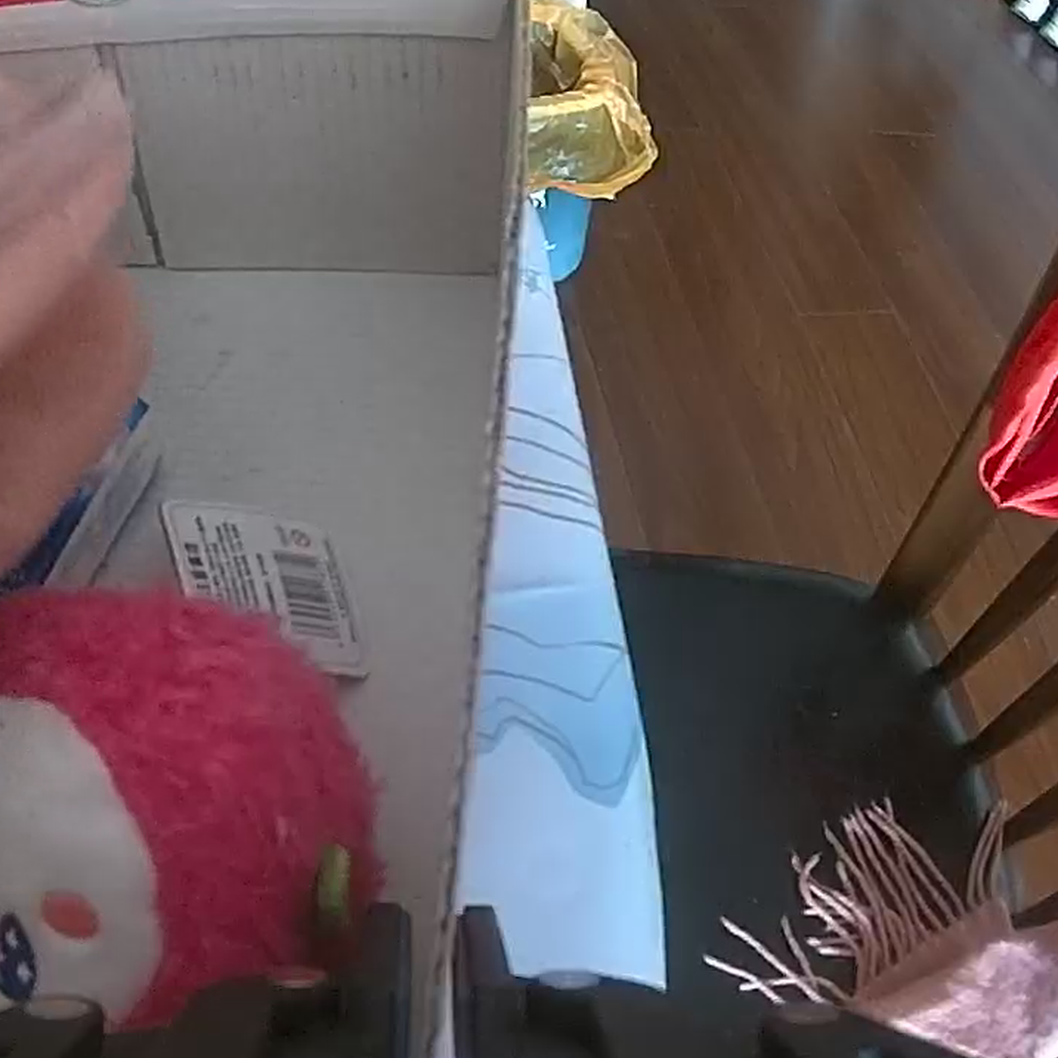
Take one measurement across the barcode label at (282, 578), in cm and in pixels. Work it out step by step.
True span ≈ 5.1 cm
Opposite edges: (159, 507), (353, 620)
Apparent span = √((353 - 159)² + (620 - 507)²) = 225 px
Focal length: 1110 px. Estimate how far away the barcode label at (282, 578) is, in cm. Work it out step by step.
Distance = focal length × true span / apparent span = 1110 × 5.1 / 225 = 25.2 cm
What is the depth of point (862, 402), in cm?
125.2
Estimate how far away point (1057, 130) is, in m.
1.569
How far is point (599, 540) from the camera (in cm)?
26.8
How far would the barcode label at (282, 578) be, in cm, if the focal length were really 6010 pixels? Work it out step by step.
Distance = focal length × true span / apparent span = 6010 × 5.1 / 225 = 136.2 cm
